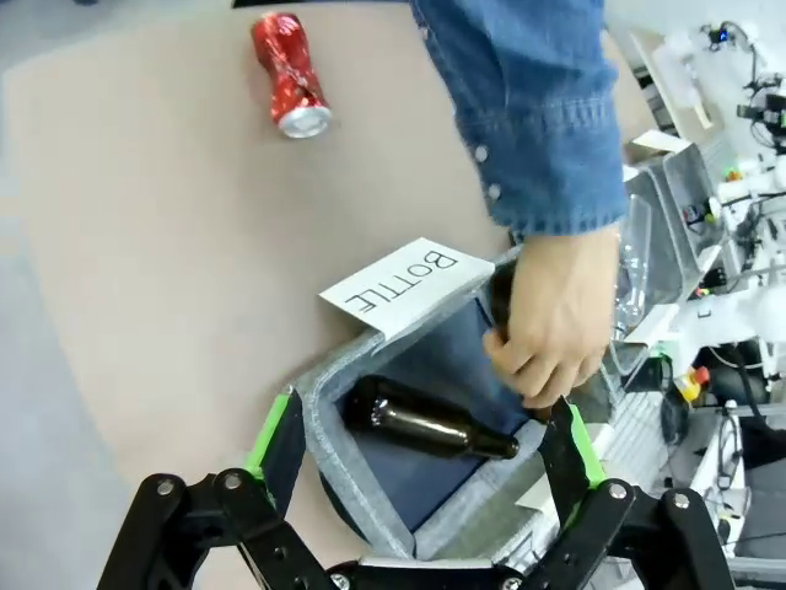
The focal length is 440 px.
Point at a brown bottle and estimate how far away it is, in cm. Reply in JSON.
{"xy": [386, 408], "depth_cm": 33.6}
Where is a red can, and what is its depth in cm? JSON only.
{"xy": [299, 107], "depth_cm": 31.3}
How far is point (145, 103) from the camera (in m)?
0.29
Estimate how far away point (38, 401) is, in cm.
23.2
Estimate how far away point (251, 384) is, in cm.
31.7
